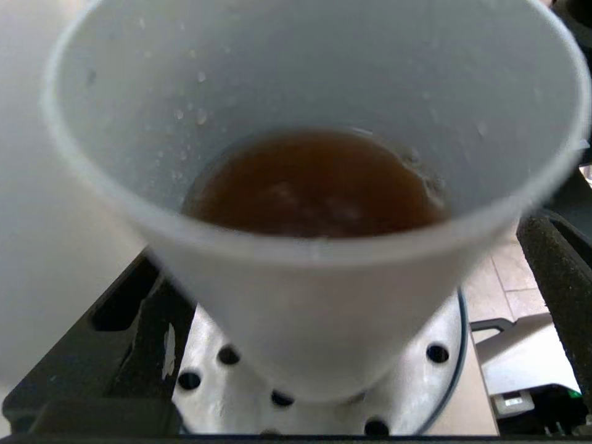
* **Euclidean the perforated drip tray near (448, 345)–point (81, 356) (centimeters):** 11.7
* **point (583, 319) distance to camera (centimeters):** 8.3
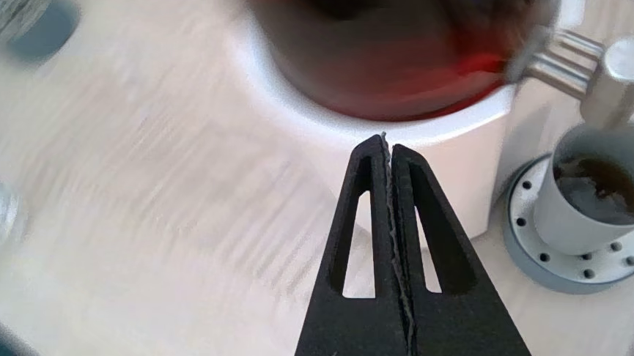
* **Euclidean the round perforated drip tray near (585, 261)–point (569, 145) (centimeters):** 11.4
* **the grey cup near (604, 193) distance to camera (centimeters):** 34.1
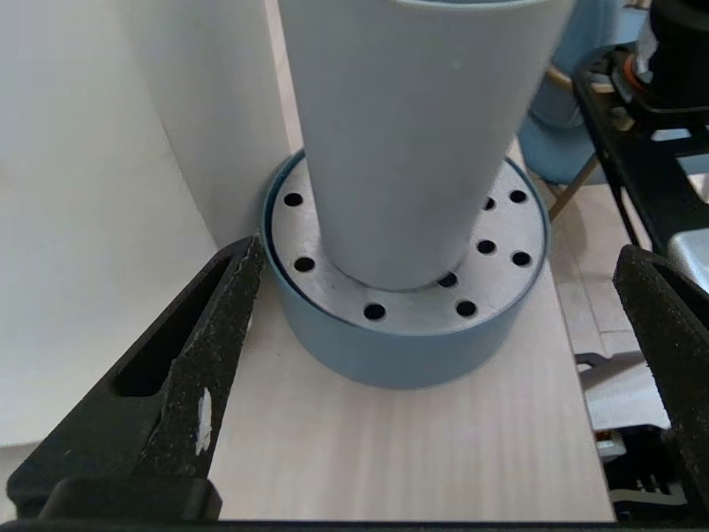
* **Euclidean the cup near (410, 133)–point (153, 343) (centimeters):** 7.3
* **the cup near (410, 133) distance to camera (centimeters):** 11.6
